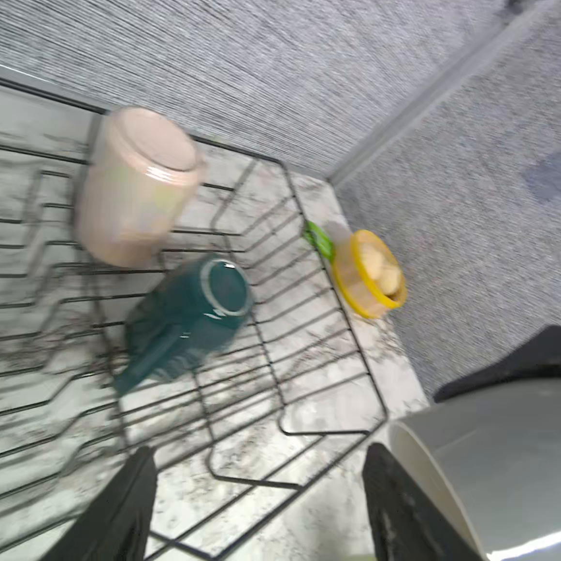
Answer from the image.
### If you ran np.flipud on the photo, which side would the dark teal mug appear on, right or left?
left

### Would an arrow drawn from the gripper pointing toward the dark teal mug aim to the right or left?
left

